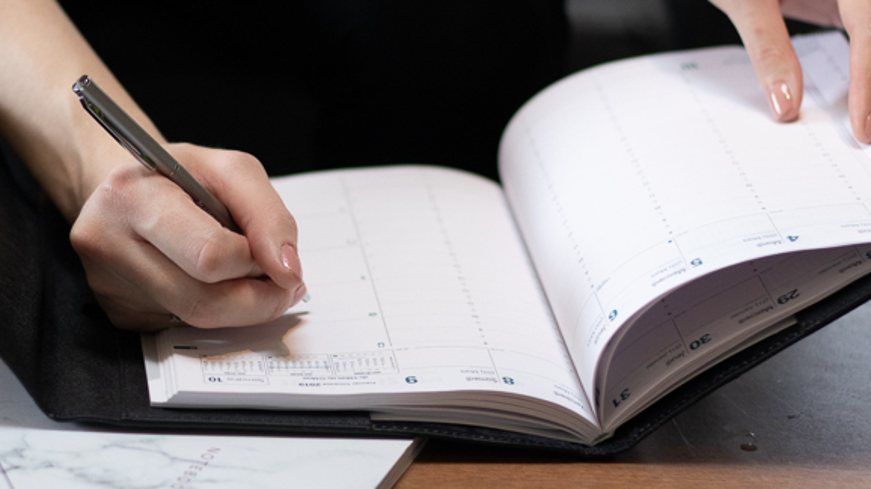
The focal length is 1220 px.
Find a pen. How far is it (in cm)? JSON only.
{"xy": [148, 149], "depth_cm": 44.4}
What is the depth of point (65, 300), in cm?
49.9
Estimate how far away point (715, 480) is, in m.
0.448
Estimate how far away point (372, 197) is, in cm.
56.5
